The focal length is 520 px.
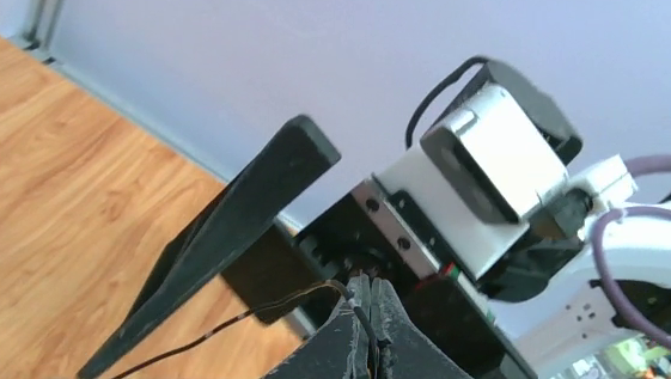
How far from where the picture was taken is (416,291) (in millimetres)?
201

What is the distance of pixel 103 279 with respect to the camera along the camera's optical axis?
598 mm

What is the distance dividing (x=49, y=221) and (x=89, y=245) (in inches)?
1.94

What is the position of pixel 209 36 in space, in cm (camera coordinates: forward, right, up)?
(79.5, -18.3, 22.4)

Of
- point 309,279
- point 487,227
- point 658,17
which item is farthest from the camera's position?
point 658,17

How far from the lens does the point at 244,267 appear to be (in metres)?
0.24

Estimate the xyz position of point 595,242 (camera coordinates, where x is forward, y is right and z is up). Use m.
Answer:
(0.339, 0.178, -0.036)

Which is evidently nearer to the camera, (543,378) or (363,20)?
(543,378)

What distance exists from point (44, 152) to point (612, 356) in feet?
3.09

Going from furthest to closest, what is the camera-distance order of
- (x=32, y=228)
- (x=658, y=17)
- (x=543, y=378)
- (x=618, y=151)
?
(x=618, y=151), (x=658, y=17), (x=32, y=228), (x=543, y=378)

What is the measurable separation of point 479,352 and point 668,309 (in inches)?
13.23

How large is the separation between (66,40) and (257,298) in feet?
2.52

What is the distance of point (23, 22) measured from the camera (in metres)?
0.81

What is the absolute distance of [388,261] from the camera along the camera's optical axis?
0.22 metres

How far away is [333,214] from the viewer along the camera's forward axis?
22.4 centimetres

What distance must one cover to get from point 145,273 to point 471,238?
0.52 meters

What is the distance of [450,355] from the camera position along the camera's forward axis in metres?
0.20

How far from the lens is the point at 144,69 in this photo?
84.6cm

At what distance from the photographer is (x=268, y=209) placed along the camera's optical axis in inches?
7.58

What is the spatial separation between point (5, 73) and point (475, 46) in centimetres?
63.2

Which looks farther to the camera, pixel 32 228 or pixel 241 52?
pixel 241 52

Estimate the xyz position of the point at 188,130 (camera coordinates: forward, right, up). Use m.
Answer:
(0.888, -0.242, 0.095)

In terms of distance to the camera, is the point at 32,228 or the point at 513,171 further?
the point at 32,228
